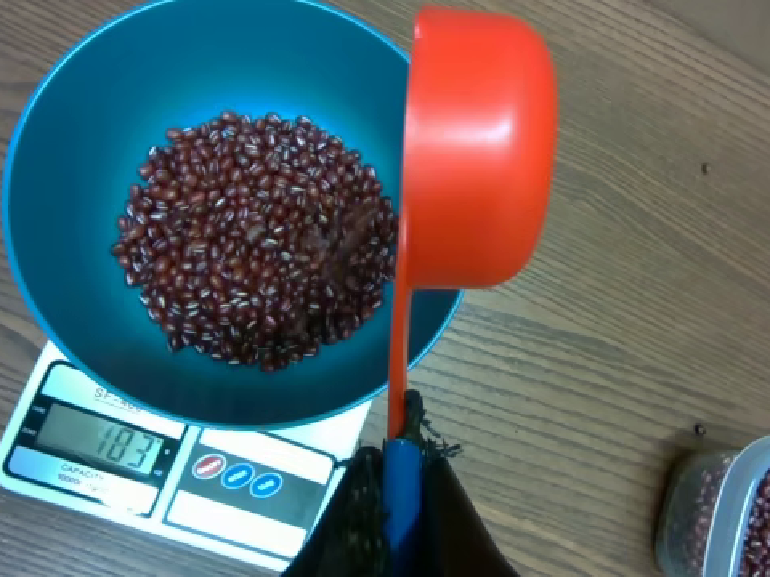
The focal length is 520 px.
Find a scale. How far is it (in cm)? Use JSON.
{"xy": [220, 489], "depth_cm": 24.9}
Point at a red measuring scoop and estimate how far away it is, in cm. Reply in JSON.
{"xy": [480, 117], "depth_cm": 9.1}
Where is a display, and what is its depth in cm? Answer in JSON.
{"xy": [77, 433], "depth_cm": 23.7}
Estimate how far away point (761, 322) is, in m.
0.36
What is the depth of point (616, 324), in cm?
33.3
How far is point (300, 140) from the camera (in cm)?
24.9
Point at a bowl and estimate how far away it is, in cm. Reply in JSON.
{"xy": [191, 58], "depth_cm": 21.5}
